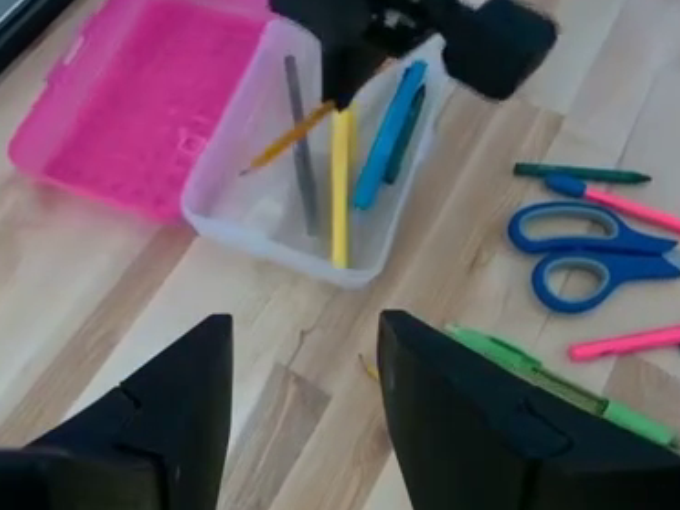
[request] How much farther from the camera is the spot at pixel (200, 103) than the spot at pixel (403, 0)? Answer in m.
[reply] With the spot at pixel (403, 0) set to zero depth, the spot at pixel (200, 103) sits at 0.158 metres.
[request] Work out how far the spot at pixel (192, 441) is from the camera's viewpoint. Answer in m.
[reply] Measured from the camera, the spot at pixel (192, 441) is 0.069 metres away.
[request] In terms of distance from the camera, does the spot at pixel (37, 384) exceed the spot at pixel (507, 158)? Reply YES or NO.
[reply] NO
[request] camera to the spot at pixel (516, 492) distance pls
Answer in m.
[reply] Seen from the camera, the spot at pixel (516, 492) lies at a depth of 0.064 metres.
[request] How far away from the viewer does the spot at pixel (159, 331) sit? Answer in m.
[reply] The camera's distance to the spot at pixel (159, 331) comes out to 0.365 metres.
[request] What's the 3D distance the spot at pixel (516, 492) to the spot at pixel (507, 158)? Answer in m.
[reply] Measured point to point, the spot at pixel (516, 492) and the spot at pixel (507, 158) are 0.392 metres apart.
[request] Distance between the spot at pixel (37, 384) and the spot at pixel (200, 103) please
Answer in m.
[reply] The spot at pixel (200, 103) lies at a distance from the spot at pixel (37, 384) of about 0.230 metres.
